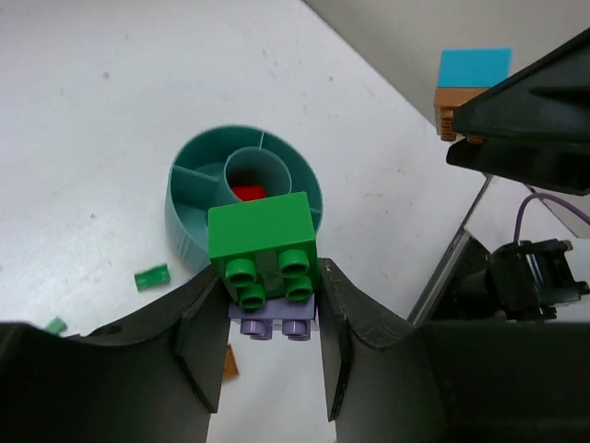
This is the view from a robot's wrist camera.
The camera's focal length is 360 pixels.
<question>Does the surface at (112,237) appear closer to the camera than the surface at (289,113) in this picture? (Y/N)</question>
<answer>Y.</answer>
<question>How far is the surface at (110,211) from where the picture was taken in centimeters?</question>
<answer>37.8 cm.</answer>
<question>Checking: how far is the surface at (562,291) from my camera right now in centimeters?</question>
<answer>37.0 cm.</answer>
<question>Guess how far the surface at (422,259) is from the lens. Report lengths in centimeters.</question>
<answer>51.0 cm.</answer>
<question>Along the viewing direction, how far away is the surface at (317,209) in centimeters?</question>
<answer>36.6 cm.</answer>
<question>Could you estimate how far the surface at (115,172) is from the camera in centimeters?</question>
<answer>39.6 cm.</answer>
